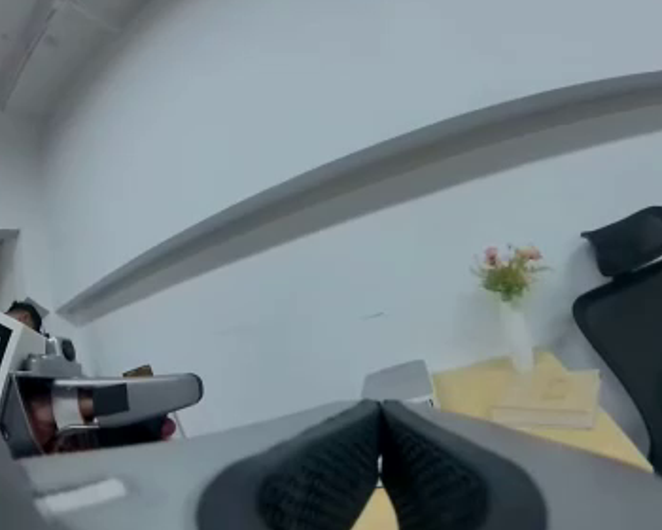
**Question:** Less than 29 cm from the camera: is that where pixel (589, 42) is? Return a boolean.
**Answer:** false

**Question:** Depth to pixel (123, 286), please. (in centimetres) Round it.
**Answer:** Pixel (123, 286) sits about 163 cm away.

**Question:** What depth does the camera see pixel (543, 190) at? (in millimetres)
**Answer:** 790 mm, roughly.

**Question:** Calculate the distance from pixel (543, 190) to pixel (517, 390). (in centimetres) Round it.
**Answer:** The distance is about 67 cm.

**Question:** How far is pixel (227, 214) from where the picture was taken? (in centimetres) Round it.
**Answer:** Around 114 cm.

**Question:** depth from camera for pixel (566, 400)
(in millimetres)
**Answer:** The camera is 443 mm from pixel (566, 400).

